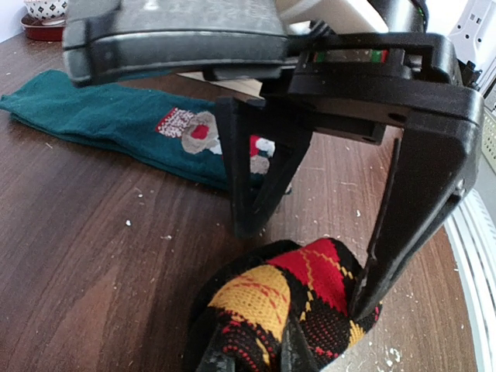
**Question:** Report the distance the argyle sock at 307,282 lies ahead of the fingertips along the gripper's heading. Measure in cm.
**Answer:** 1.1 cm

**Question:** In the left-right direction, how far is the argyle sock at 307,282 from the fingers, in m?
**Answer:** right by 0.019 m

